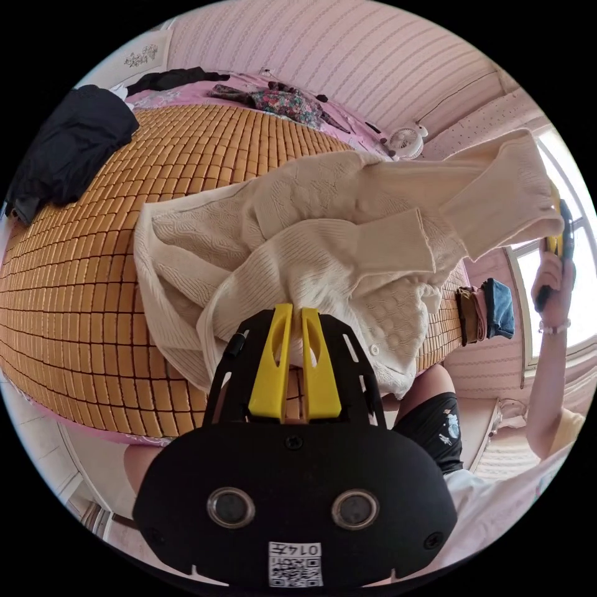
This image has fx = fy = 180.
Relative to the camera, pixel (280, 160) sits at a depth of 33 centimeters.
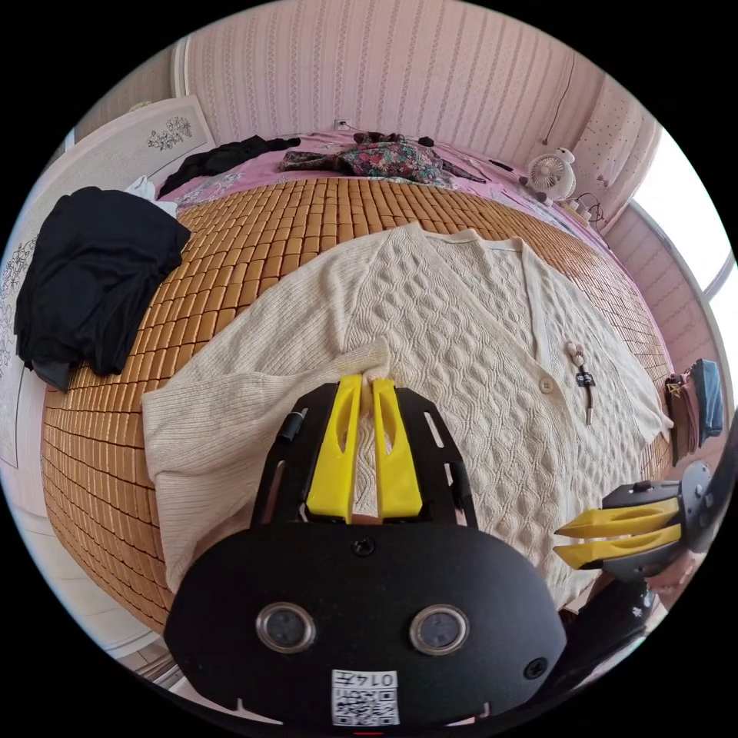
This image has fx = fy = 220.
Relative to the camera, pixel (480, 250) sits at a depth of 28 centimeters.
